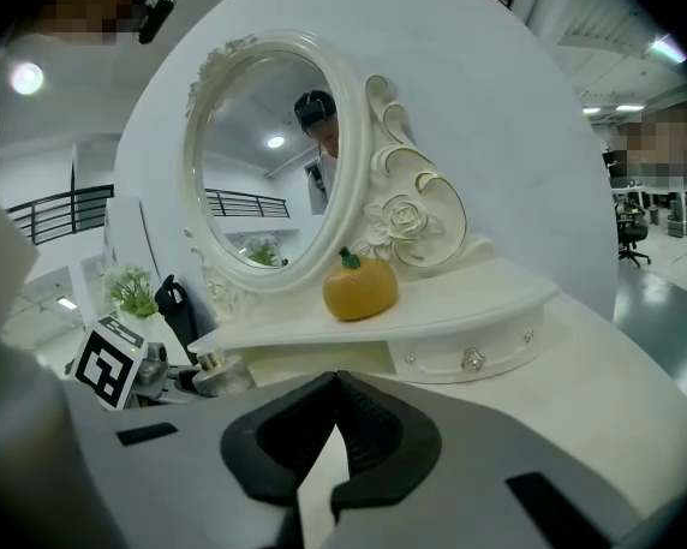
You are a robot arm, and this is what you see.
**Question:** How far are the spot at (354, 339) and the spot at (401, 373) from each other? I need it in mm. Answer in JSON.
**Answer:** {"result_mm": 76}

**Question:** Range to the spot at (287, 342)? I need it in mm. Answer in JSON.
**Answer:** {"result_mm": 245}

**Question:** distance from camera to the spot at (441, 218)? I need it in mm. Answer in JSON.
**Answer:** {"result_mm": 231}

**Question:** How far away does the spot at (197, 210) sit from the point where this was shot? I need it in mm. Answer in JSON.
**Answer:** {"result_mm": 422}

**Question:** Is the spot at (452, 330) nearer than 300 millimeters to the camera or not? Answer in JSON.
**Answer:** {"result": true}

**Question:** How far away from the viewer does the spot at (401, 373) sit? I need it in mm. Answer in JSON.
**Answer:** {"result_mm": 196}

